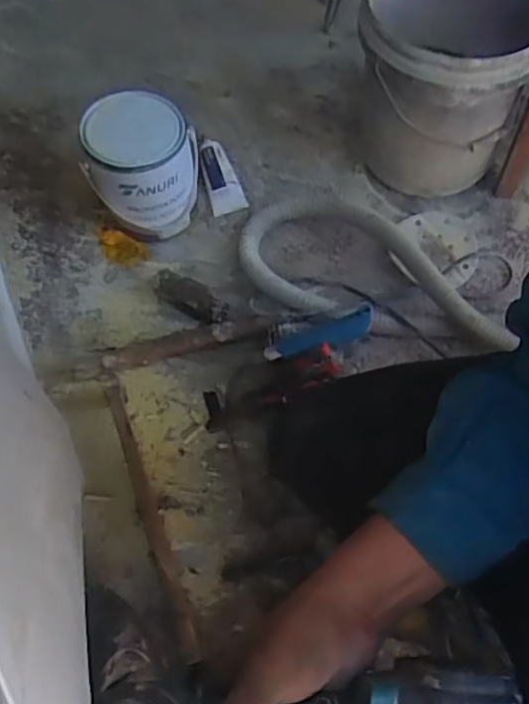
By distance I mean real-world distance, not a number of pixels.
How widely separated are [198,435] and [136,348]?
152mm

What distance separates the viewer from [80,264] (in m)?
1.028

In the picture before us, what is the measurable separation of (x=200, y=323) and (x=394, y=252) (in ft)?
1.013

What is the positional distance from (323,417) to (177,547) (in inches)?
11.61

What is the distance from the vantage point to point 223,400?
0.919 metres

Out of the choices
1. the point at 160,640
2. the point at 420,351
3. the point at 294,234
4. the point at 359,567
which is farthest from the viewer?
the point at 294,234

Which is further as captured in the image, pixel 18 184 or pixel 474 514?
pixel 18 184

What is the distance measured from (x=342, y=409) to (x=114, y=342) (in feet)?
1.420

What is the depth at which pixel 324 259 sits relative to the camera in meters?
1.018

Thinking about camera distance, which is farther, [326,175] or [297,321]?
[326,175]

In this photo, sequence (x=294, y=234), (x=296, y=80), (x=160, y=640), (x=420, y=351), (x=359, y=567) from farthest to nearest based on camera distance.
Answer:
(x=296, y=80) > (x=294, y=234) > (x=420, y=351) > (x=160, y=640) > (x=359, y=567)

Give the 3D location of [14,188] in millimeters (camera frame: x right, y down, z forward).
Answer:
(-406, -264, 1109)

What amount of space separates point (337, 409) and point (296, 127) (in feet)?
2.197

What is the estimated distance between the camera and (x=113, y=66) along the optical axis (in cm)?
128.4

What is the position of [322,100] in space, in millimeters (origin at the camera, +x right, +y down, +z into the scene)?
(104, -443, 1175)

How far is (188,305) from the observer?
3.125 feet

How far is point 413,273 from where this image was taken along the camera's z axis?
0.980 meters

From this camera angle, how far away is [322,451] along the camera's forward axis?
0.634m

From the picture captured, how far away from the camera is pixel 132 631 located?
51.2 centimetres

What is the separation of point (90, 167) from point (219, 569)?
0.589m

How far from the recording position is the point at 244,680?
343mm

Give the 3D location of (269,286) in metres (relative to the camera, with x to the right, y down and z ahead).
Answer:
(0.008, -0.096, 0.969)

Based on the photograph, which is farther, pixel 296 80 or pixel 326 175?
pixel 296 80
